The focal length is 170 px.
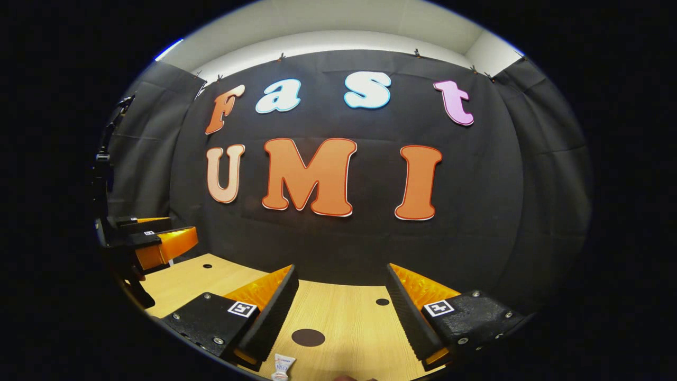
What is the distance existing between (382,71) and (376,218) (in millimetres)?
763

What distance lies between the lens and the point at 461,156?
55.4cm

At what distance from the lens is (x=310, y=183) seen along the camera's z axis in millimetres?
650

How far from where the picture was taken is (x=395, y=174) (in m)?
0.606

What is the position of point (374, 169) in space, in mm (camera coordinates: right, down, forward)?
(131, -112, 615)

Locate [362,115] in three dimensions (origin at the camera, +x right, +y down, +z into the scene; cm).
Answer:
(8.9, -36.4, 60.2)

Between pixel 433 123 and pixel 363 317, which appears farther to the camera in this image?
pixel 433 123

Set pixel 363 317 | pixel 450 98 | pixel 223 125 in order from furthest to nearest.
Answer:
1. pixel 223 125
2. pixel 450 98
3. pixel 363 317

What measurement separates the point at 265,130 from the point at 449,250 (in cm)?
102.7

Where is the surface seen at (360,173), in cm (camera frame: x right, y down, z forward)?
(7.8, -9.4, 62.3)

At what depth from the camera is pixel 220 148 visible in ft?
2.278

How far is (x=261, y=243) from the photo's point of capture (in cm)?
71.7

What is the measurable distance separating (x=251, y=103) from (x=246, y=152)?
1.007ft

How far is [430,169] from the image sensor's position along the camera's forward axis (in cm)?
58.1

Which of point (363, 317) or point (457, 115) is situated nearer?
point (363, 317)

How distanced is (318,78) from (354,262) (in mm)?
964

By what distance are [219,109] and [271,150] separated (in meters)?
0.562

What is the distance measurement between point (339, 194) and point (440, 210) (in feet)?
1.360

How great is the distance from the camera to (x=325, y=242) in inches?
26.47

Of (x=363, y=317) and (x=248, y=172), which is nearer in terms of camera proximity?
(x=363, y=317)

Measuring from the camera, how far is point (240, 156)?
688mm

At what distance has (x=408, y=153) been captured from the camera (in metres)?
0.588

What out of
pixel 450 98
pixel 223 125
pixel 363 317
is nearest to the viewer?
pixel 363 317
